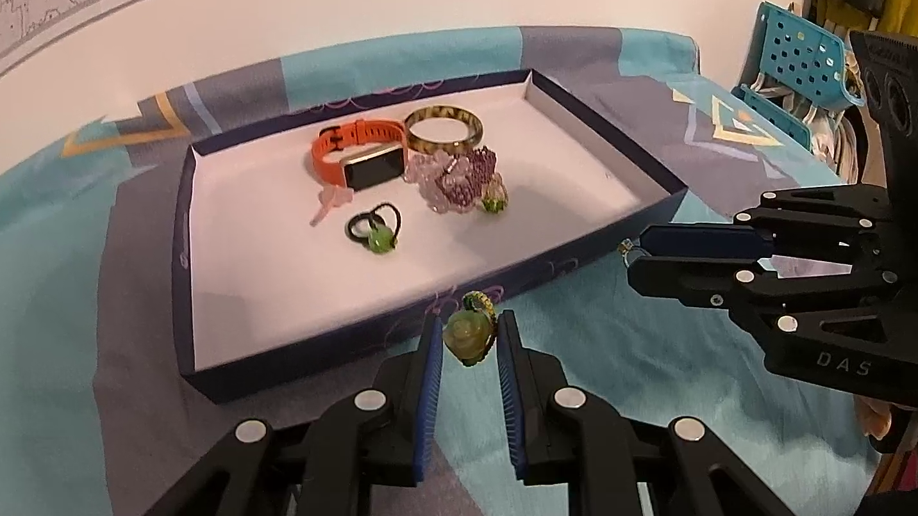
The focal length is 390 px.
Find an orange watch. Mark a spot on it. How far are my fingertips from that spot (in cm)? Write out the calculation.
Where the fingertips would meet: at (465, 326), depth ≈ 13.1 cm
Orange watch: at (361, 170), depth ≈ 23.6 cm
Forward = object depth - fingertip depth = 23.6 - 13.1 = 10.5 cm
Right of the fingertips ≈ -6.5 cm
Down from the fingertips ≈ -6.8 cm
Distance = √(forward² + right² + down²) = √(10.5² + (-6.5)² + (-6.8)²) = 14.1 cm
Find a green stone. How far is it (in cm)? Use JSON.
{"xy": [383, 240], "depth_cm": 20.7}
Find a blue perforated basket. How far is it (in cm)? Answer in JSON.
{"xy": [784, 61], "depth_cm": 60.1}
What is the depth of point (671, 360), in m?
0.176
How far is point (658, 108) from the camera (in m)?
0.377
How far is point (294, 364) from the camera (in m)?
0.147
